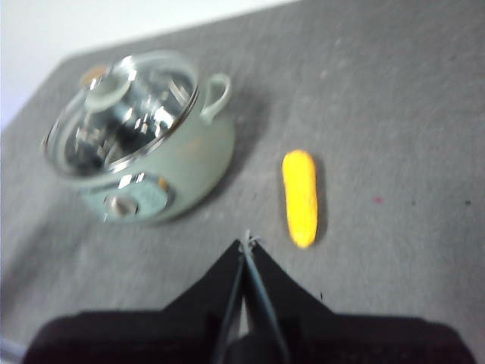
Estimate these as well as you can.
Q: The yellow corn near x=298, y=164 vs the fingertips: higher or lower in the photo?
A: higher
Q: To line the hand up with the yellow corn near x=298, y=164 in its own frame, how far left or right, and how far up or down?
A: 6.4 cm to the right; 6.3 cm down
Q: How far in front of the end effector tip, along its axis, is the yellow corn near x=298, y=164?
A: 29.0 cm
